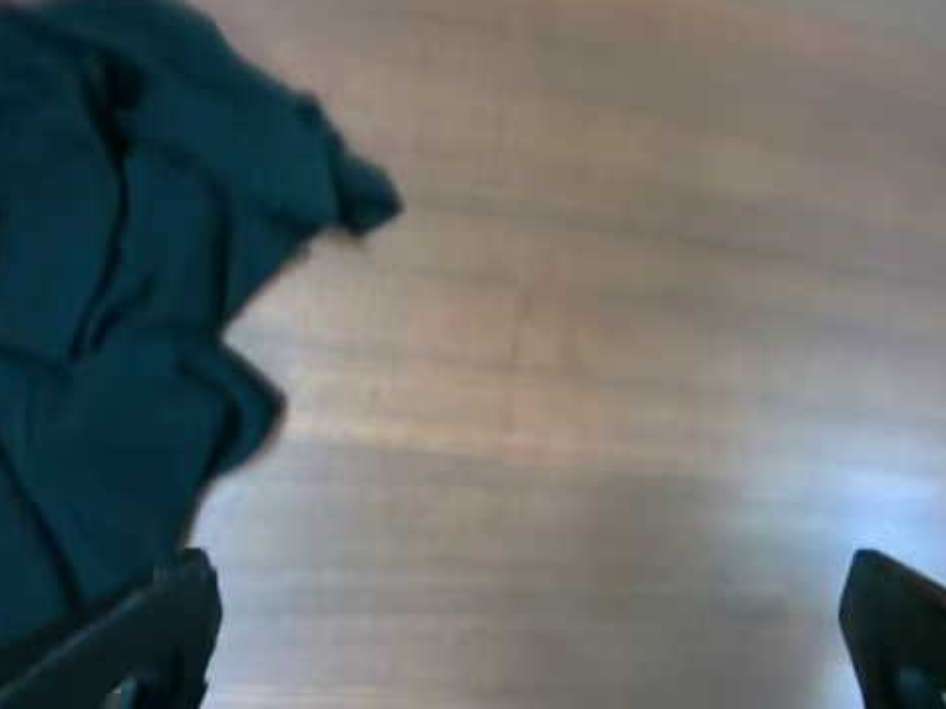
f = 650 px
what's the forward distance to the dark bunched mass at <60, 292> from the fingertips along the gripper's axis

8.5 inches

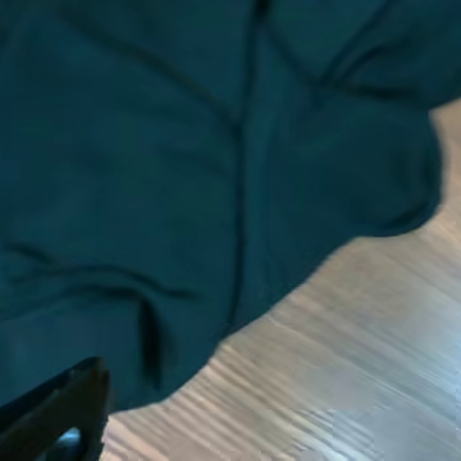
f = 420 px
what's the forward distance to the black garment at <138, 167> from the fingertips along the gripper's axis

4.6 inches

